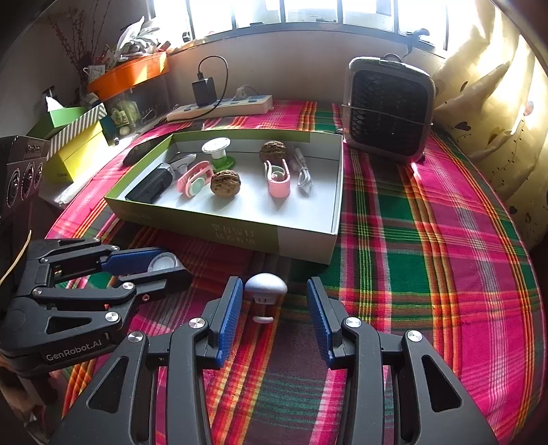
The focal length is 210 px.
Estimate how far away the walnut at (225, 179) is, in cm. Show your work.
Actual size ~ 2.8 cm
Edge pixels: (224, 197), (227, 169)
Size in the image = sqrt((227 - 224)**2 + (197 - 169)**2) = 28 px
Depth = focal length * actual size / size in the image = 210 * 2.8 / 28 = 21.0 cm
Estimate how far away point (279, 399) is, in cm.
9.3
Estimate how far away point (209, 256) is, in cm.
16.5
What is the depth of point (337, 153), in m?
0.230
